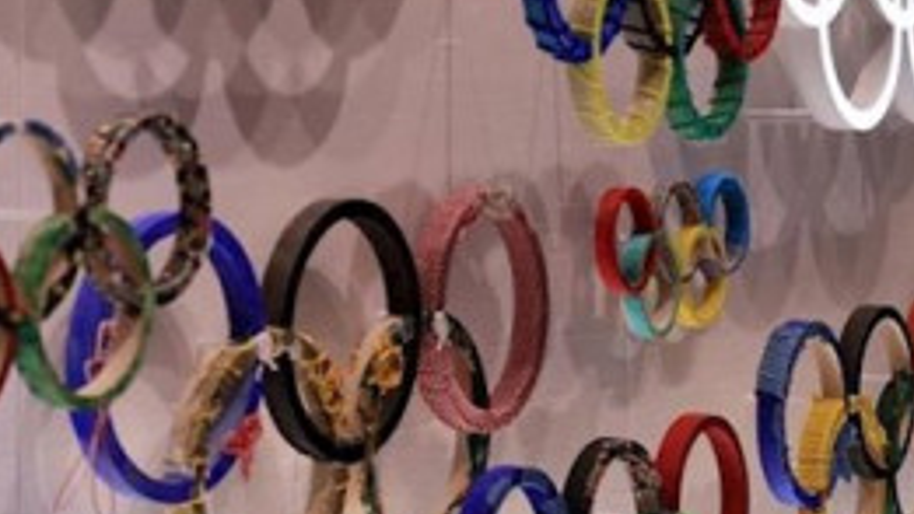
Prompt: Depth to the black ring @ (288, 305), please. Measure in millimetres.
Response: It's 2542 millimetres away.

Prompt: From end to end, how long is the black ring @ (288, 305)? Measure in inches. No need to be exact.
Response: Somewhere around 8 inches.

